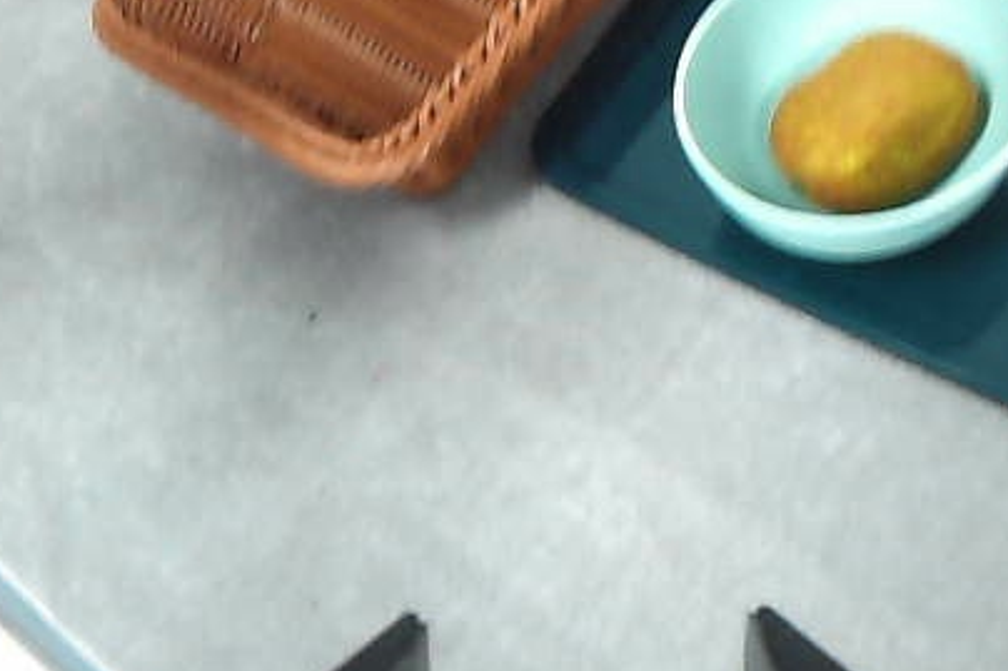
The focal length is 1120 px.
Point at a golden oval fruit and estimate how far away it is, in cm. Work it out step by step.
Location: (879, 120)
Edges: (794, 184), (965, 62)
Apparent span = √((965 - 794)² + (184 - 62)²) = 210 px
True span ≈ 7.0 cm
Depth = focal length · true span / apparent span = 1120 · 7.0 / 210 = 37.3 cm
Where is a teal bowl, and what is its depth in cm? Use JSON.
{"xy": [762, 33], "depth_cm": 41.4}
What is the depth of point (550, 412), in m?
0.42
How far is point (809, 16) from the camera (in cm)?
41.6
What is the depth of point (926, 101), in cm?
37.7
